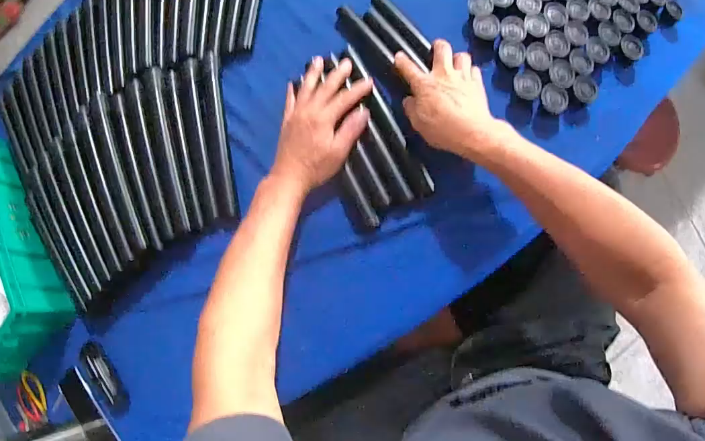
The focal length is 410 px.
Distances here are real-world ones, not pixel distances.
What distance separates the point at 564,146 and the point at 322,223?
0.316 metres

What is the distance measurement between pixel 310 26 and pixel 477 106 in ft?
0.905

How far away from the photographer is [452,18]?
507 mm

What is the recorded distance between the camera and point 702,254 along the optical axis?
92.1 cm

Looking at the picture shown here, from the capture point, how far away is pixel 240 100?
53.8cm

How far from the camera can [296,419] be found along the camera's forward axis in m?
0.571

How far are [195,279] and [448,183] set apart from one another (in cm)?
35.0

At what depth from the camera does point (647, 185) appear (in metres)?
1.014

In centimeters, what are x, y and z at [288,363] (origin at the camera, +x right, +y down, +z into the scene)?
(-8.2, 18.6, 50.6)

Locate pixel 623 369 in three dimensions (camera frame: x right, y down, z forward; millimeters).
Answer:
(443, 251, 536)

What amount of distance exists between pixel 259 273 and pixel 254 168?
0.192m

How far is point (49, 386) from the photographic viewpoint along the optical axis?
543 millimetres

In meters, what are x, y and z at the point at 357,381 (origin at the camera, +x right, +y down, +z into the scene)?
(0.008, 0.238, 0.575)

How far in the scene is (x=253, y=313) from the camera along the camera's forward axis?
0.348 metres

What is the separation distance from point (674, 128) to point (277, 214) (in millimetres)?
986

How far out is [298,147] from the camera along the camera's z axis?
46.2 centimetres

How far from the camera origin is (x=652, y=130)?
78.1 centimetres

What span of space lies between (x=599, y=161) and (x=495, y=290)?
0.232 metres
